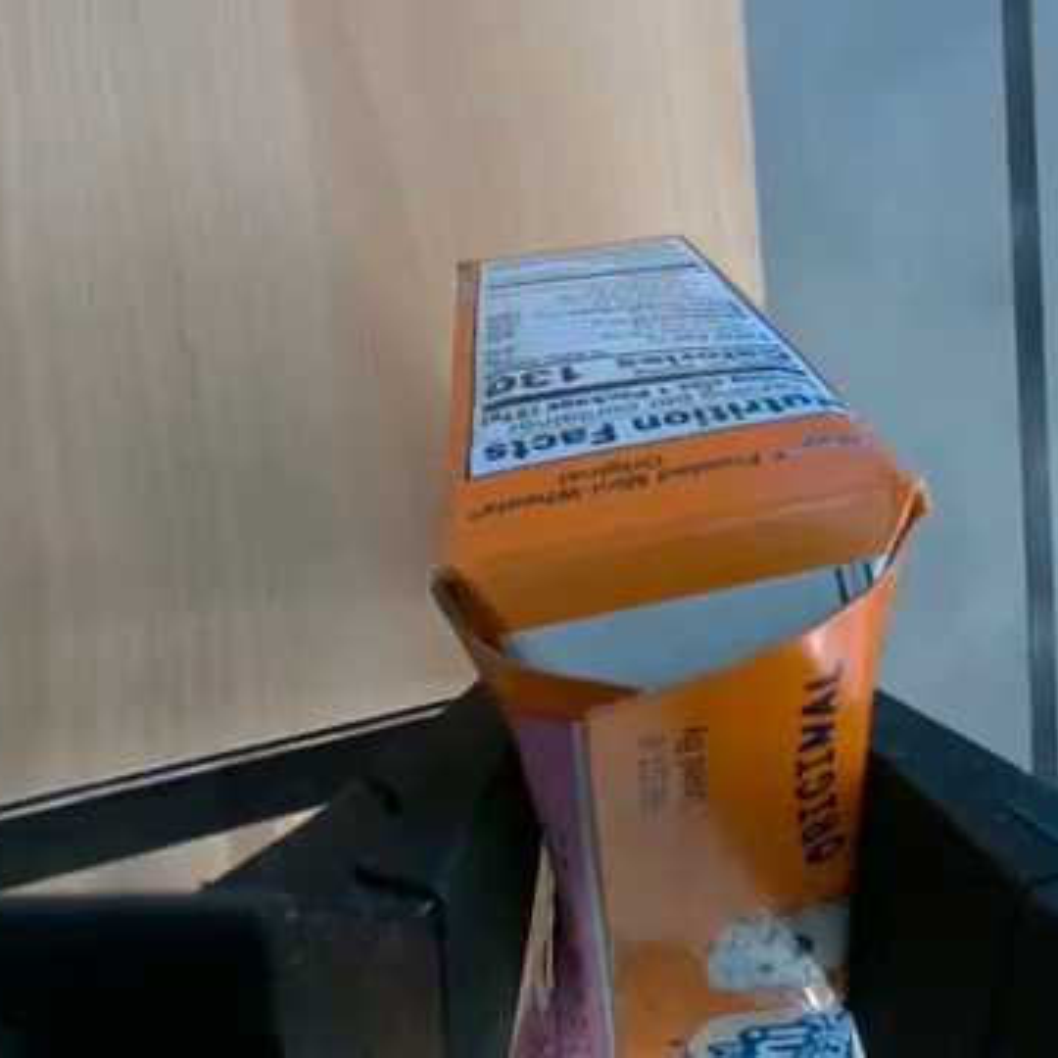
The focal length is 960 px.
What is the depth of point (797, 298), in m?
1.476
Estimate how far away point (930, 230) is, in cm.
158.7
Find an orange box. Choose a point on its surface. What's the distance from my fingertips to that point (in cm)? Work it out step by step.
Where the fingertips would meet: at (678, 691), depth ≈ 10.9 cm
Orange box: at (689, 509), depth ≈ 7.0 cm
Forward = object depth − fingertip depth = 7.0 − 10.9 = -3.9 cm
Right of the fingertips ≈ -0.3 cm
Down from the fingertips ≈ -2.0 cm
Total distance = √(forward² + right² + down²) = √((-3.9)² + (-0.3)² + (-2.0)²) = 4.4 cm
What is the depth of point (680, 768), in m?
0.069
